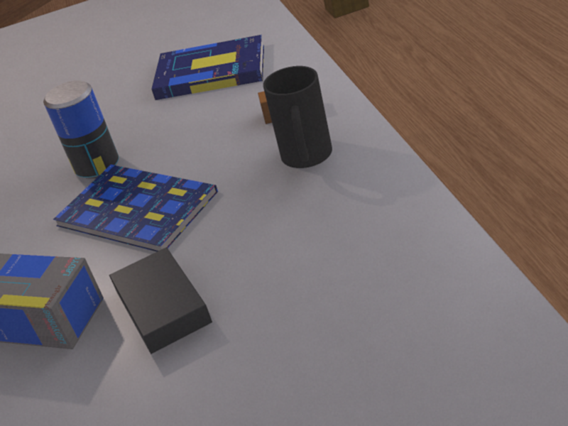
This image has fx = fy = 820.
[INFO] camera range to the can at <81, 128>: 1.086 m
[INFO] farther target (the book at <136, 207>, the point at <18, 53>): the point at <18, 53>
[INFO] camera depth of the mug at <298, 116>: 0.983 m
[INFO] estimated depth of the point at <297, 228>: 0.965 m
